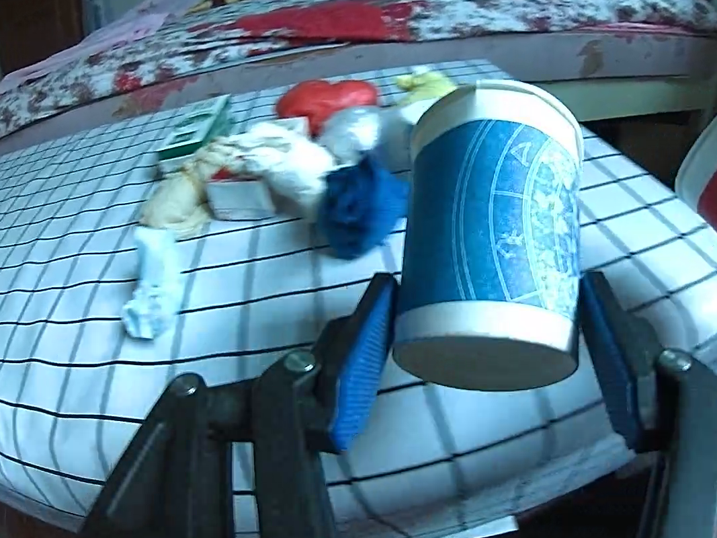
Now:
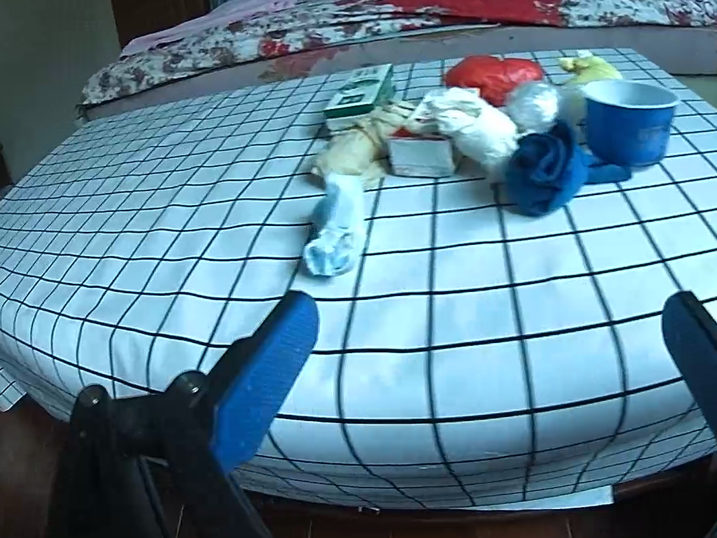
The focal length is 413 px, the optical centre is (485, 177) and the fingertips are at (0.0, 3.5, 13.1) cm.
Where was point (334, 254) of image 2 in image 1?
[149, 315]
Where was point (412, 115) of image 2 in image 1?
[234, 152]
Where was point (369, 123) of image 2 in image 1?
[193, 164]
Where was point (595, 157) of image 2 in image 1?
[413, 186]
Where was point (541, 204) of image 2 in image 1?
[351, 245]
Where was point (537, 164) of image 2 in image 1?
[336, 203]
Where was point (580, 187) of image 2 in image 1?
[396, 222]
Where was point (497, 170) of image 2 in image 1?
[313, 209]
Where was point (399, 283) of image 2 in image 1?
[214, 343]
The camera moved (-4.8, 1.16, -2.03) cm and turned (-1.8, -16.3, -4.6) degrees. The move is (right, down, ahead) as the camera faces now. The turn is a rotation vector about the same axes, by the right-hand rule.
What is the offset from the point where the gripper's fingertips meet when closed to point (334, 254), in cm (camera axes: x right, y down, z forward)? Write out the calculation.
Match in image 1: (149, 315)
Lens distortion: too large to triangulate
Estimated depth ~ 23.1 cm
Right of the camera ~ -9.0 cm
Down from the camera ~ 4.6 cm
From the fingertips = (right, down, depth) - fingertips = (-9.0, 4.6, 23.1) - (0.0, 3.5, 13.1) = (-9.0, 1.1, 10.0) cm
Is that point where the fingertips would close? no
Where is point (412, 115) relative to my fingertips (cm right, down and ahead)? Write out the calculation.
Match in image 1: (234, 152)
Lens distortion: too large to triangulate
Estimated depth ~ 35.3 cm
Right of the camera ~ -6.4 cm
Down from the camera ~ -5.4 cm
From the fingertips = (right, down, depth) - fingertips = (-6.4, -5.4, 35.3) - (0.0, 3.5, 13.1) = (-6.4, -8.9, 22.2) cm
Is that point where the fingertips would close? no
